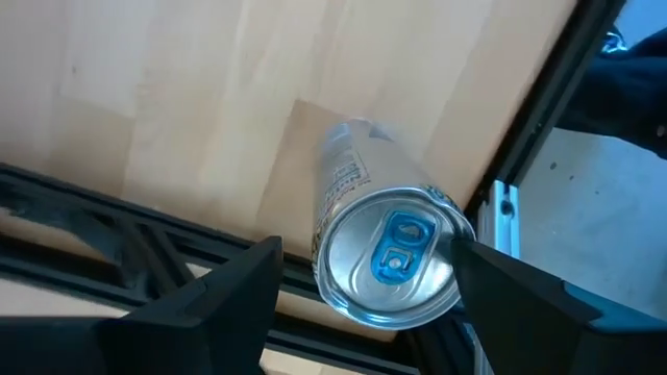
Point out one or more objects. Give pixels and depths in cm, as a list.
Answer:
- silver can (392, 255): 11.3 cm

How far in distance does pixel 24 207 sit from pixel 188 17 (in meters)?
0.158

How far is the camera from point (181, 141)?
0.224 m

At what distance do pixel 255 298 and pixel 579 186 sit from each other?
4.192 ft

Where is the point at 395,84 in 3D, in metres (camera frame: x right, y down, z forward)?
(0.039, -0.070, 0.221)

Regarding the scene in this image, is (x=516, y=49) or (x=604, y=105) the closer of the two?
(x=516, y=49)

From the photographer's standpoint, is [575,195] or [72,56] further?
[575,195]

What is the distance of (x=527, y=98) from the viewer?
0.230m

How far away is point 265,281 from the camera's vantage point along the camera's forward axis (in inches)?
3.35

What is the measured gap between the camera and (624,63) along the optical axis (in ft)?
2.279

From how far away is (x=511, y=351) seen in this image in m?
0.077

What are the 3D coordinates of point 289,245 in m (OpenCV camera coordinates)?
(-0.036, 0.041, 0.256)

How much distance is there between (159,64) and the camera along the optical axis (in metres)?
0.207

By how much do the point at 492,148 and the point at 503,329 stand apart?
0.189m

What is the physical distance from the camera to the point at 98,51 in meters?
0.202

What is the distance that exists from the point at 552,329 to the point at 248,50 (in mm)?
207

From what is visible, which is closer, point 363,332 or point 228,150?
point 228,150

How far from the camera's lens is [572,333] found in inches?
2.32
